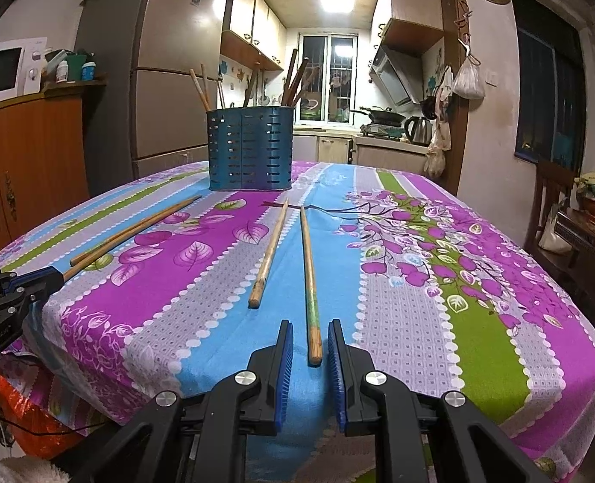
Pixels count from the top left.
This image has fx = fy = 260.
Prompt: closer to camera: the surface at (x=327, y=45) or the surface at (x=495, y=343)?
(A) the surface at (x=495, y=343)
(B) the surface at (x=327, y=45)
Response: A

Prompt: Need the closer of the surface at (x=439, y=181) and the surface at (x=168, y=113) to the camera.
(A) the surface at (x=439, y=181)
(B) the surface at (x=168, y=113)
Response: B

Prompt: Which is the more faraway one, the surface at (x=170, y=238) or the surface at (x=354, y=105)?
(A) the surface at (x=170, y=238)
(B) the surface at (x=354, y=105)
Response: B

